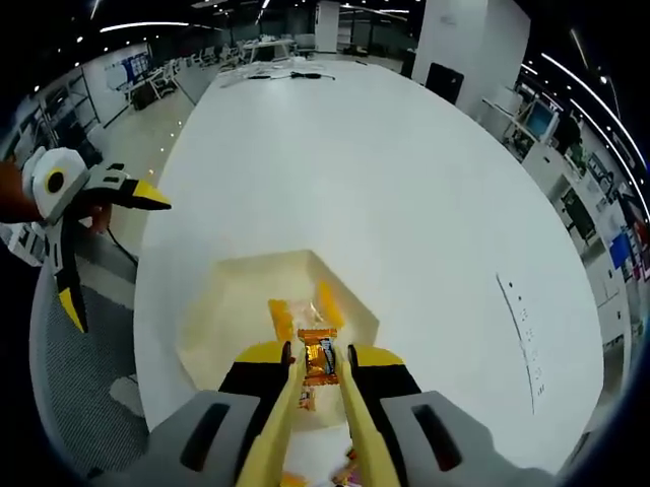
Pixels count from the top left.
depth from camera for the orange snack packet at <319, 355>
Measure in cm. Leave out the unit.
11.8

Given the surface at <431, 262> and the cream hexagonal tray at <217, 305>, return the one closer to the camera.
cream hexagonal tray at <217, 305>

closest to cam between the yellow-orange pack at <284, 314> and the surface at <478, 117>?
yellow-orange pack at <284, 314>

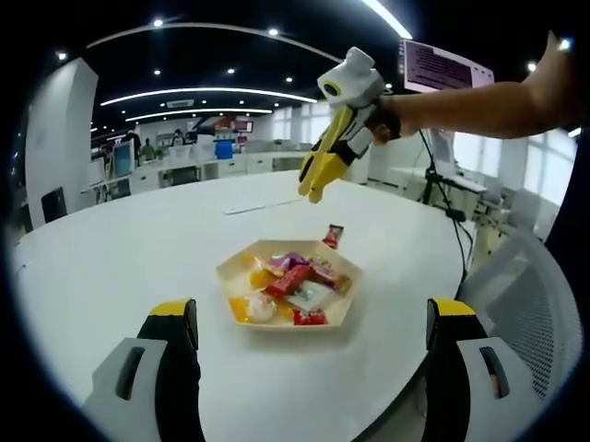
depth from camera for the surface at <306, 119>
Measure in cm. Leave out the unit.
546.0

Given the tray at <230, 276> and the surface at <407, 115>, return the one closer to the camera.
surface at <407, 115>

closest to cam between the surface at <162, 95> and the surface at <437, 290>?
surface at <437, 290>

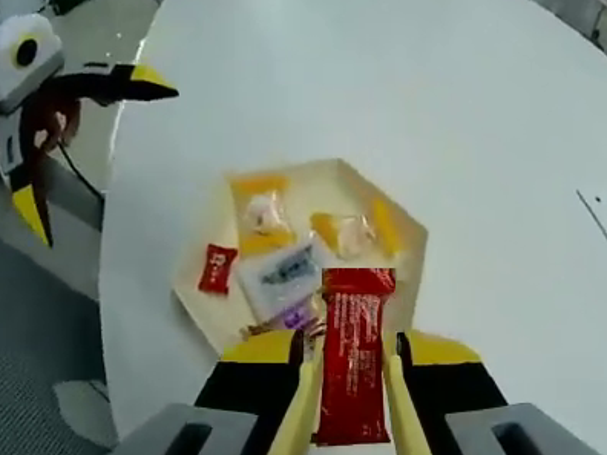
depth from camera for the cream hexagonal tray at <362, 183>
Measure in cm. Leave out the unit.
30.0

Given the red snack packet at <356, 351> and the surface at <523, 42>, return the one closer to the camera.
red snack packet at <356, 351>

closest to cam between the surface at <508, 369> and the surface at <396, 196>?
surface at <508, 369>

